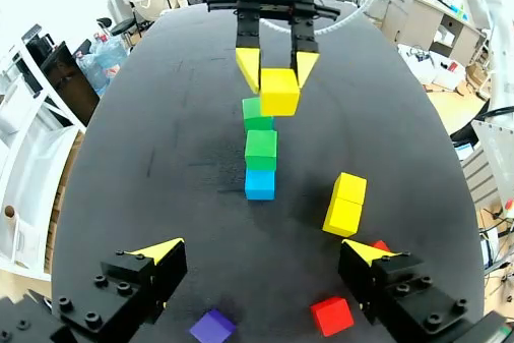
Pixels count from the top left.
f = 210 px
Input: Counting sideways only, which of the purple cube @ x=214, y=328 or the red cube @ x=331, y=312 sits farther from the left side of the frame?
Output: The red cube
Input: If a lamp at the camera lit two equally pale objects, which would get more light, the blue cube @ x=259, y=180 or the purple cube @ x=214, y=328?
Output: The purple cube
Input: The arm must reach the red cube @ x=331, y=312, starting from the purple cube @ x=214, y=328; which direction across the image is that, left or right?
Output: Right
